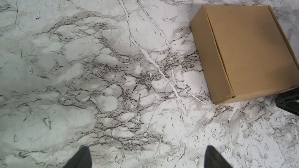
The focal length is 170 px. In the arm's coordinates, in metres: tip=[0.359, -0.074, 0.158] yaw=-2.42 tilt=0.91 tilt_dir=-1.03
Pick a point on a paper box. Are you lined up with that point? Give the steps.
Paper box: at (248, 52)
Going straight down, the gripper lands at: (121, 145)
Gap right in the image ≈ 0.188 m
Gap up in the image ≈ 0.123 m
Image right, in the arm's axes = (cos(yaw), sin(yaw)) = (cos(-2.42), sin(-2.42)) = (-0.751, -0.661)
Image up, in the arm's axes = (-sin(yaw), cos(yaw)) = (0.661, -0.751)
Move = gap right * image right + gap up * image up = 0.188 * (-0.751, -0.661) + 0.123 * (0.661, -0.751) = (-0.060, -0.217) m
Goal = tip + move = (0.359, -0.074) + (-0.060, -0.217) = (0.299, -0.291) m
Length of the move = sqrt((-0.060)^2 + (-0.217)^2) = 0.225 m
Lined up (within 0.02 m)? 0.225 >= 0.02, so no
